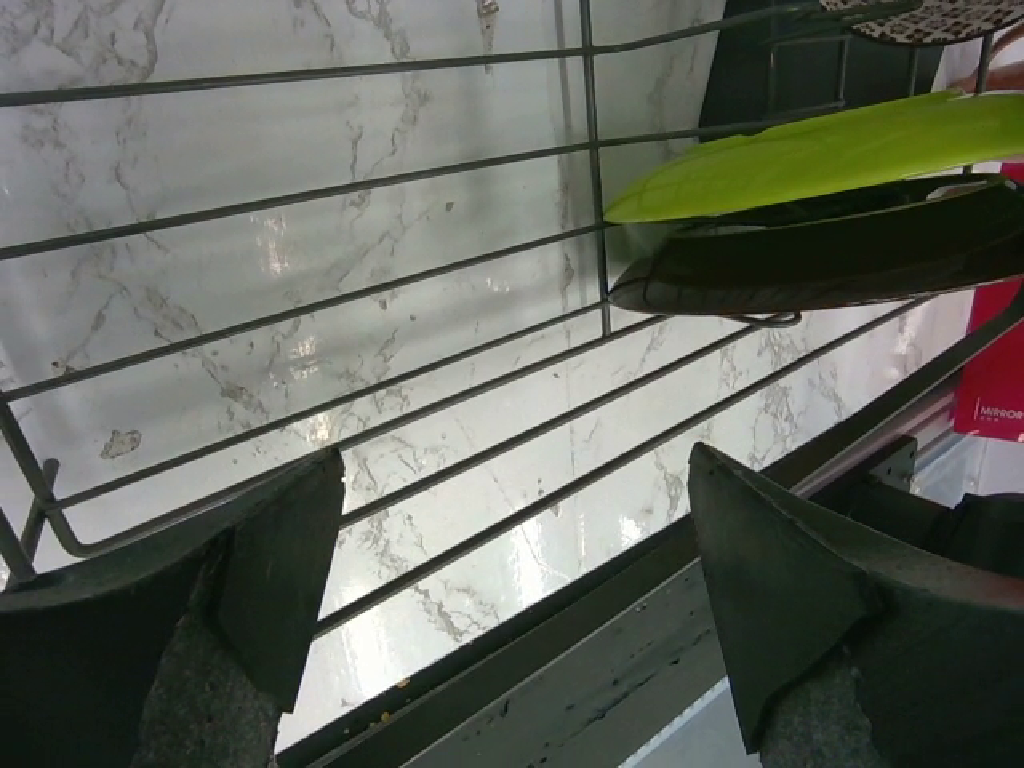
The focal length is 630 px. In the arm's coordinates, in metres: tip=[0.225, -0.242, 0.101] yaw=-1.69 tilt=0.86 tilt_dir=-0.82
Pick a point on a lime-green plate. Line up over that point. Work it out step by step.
Lime-green plate: pixel (800, 152)
Where the gripper would land: (359, 385)
Offset right in the picture ≈ 0.088 m
Offset up in the picture ≈ 0.074 m
Picture right, in the arm's axes = (cos(yaw), sin(yaw)) = (cos(-1.69), sin(-1.69)) = (-0.119, -0.993)
Picture up, in the arm's axes = (-sin(yaw), cos(yaw)) = (0.993, -0.119)
Move = offset right × picture right + offset up × picture up = 0.088 × (-0.119, -0.993) + 0.074 × (0.993, -0.119) = (0.063, -0.096) m
Goal = tip + move = (0.225, -0.242) + (0.063, -0.096) = (0.288, -0.338) m
Distance to move = √(0.063² + (-0.096)²) = 0.115 m
Lined up before the move (within 0.02 m)? 0.115 ≥ 0.02, so no
